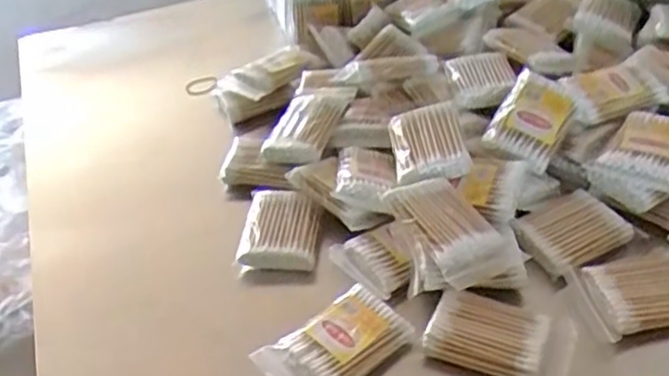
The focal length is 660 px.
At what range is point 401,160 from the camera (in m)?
0.539

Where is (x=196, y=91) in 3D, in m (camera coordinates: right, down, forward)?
(-0.159, -0.111, 0.765)

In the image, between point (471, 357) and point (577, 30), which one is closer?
point (471, 357)

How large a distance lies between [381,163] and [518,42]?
0.682 ft

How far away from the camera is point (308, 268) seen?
509mm

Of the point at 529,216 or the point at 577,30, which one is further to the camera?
the point at 577,30

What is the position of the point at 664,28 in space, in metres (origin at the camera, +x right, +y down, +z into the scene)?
(0.307, -0.148, 0.620)

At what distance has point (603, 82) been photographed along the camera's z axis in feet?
1.836

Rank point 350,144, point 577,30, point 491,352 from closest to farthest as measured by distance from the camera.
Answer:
point 491,352
point 350,144
point 577,30

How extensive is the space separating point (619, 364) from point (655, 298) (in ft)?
0.165

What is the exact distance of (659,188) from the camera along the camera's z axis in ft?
1.608

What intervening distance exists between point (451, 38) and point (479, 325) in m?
0.346

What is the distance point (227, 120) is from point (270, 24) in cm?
38.9

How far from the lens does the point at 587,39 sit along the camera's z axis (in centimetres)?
66.0

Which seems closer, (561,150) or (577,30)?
(561,150)

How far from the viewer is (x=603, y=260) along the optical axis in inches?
18.98

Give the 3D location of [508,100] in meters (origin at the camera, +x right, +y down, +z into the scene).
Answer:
(0.146, -0.073, 0.558)

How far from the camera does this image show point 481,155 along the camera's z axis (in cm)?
55.4

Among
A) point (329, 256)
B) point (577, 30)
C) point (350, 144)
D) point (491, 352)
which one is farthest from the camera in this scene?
point (577, 30)

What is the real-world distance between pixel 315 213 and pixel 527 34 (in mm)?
302

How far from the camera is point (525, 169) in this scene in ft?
1.699

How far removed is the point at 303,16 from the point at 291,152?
261mm

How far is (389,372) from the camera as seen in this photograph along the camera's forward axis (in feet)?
1.468
